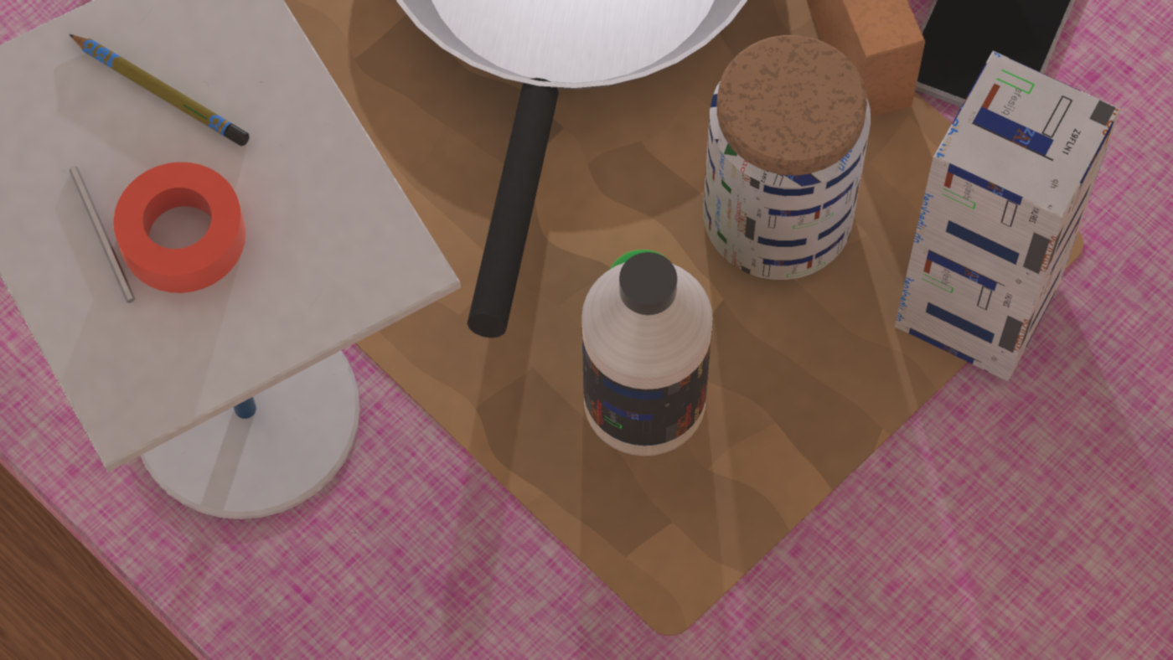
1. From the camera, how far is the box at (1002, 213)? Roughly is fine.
Estimated at 1.4 m.
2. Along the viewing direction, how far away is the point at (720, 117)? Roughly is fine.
The camera is 1.5 m from the point at (720, 117).
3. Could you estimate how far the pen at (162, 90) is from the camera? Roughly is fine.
About 1.3 m.
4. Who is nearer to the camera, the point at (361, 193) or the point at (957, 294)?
Closer: the point at (361, 193)
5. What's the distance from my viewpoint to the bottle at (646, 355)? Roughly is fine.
Maybe 1.4 m.
